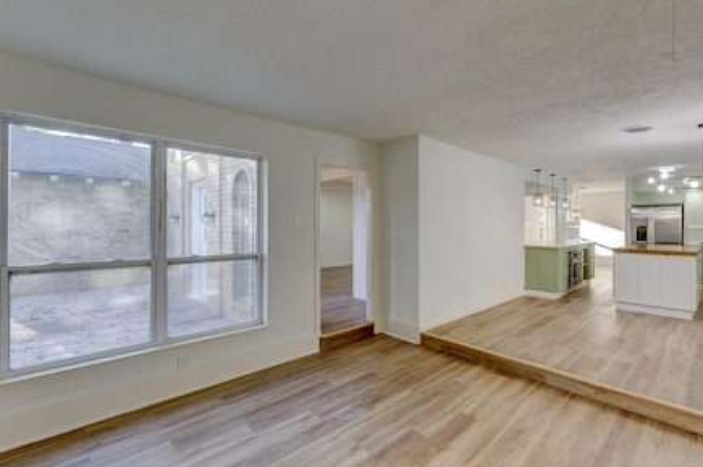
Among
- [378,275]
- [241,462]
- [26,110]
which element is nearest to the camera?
[241,462]

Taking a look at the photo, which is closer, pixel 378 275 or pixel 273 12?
pixel 273 12

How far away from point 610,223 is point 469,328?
29.3ft

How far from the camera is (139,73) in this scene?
9.79 ft

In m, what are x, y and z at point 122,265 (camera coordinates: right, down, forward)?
(-1.85, 0.27, 3.31)

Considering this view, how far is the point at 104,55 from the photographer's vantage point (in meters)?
2.72

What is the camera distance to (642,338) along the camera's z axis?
3.88m

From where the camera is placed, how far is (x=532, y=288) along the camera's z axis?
6484mm

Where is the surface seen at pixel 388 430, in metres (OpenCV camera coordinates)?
(0.31, 1.46, 2.64)

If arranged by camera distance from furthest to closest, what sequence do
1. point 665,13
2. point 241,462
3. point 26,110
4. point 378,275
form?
point 378,275 → point 26,110 → point 241,462 → point 665,13

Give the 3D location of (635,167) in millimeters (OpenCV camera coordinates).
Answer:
(5484, -1263, 6149)

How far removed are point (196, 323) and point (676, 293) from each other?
249 inches

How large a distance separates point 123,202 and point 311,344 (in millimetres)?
2339

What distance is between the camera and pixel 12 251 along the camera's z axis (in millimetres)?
2923

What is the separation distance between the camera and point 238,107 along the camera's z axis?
3.67m

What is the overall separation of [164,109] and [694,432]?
16.2 feet

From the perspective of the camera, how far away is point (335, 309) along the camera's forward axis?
5934 millimetres

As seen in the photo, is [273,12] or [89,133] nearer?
[273,12]

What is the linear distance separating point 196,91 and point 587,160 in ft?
19.5

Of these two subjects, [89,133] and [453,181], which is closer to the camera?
[89,133]

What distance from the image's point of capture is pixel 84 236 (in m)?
3.18

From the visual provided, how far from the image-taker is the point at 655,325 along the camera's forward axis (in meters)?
4.34

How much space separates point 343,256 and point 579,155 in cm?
666
